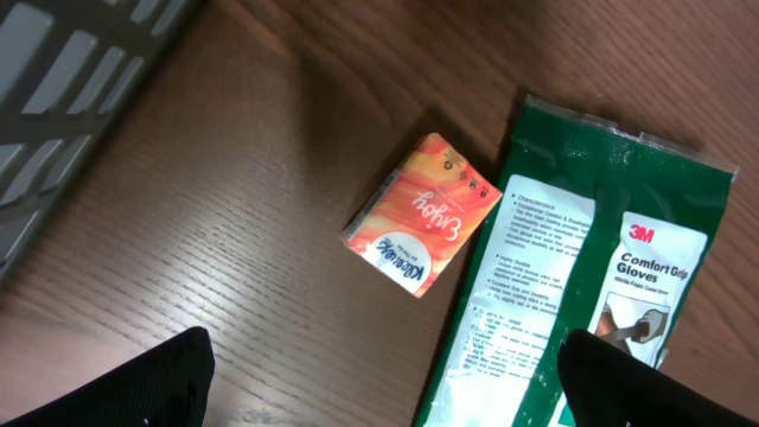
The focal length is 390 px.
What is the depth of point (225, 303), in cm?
21.8
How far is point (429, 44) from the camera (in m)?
0.216
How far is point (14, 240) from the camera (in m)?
0.151
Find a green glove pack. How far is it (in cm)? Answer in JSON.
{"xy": [594, 243], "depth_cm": 21.8}
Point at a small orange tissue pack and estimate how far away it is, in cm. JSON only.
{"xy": [418, 220], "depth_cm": 20.2}
